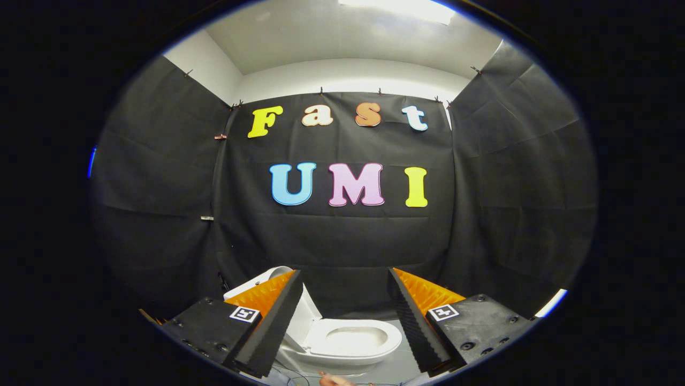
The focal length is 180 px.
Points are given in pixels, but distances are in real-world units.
point (348, 82) to point (217, 122) dist: 135 centimeters.
camera-to-point (416, 101) distance: 131 centimeters.
point (248, 114) distance from lens: 128 centimeters.
point (217, 122) depth estimate: 112 centimeters.
point (478, 184) camera depth: 92 centimeters.
point (348, 82) depth value: 138 centimeters.
distance between point (416, 101) and point (219, 120): 188 centimeters.
